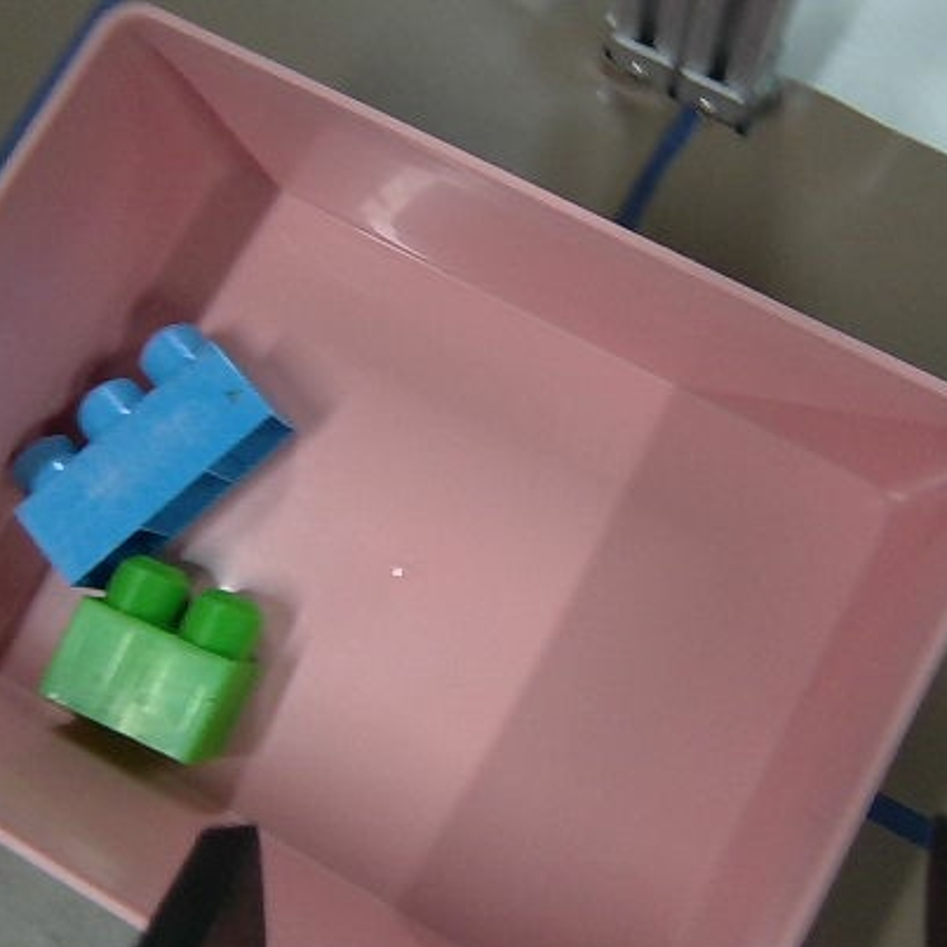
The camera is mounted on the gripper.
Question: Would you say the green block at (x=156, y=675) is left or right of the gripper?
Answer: left

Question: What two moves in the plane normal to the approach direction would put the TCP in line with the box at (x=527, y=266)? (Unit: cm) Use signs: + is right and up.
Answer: (-0.6, 10.3)

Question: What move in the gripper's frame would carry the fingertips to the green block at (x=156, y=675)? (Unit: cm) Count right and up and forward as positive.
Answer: (-13.8, -4.2, 22.4)

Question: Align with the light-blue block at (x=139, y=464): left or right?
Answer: left

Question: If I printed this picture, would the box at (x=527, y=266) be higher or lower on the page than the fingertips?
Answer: higher

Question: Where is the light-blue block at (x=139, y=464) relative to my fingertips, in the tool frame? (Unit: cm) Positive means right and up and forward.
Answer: (-14.7, 3.2, 24.1)

